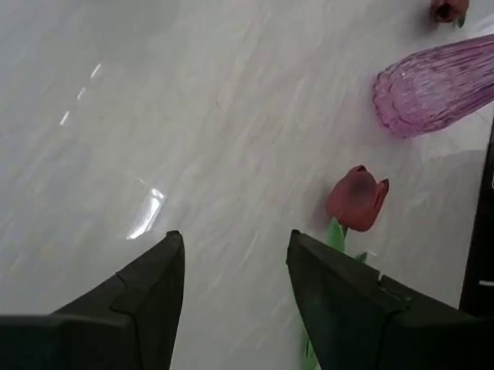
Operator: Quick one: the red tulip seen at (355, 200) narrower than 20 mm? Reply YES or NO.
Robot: NO
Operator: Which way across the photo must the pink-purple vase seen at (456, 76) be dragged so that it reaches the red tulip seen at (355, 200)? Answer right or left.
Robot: Left
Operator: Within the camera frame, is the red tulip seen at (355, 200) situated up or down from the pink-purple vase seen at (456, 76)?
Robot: Down
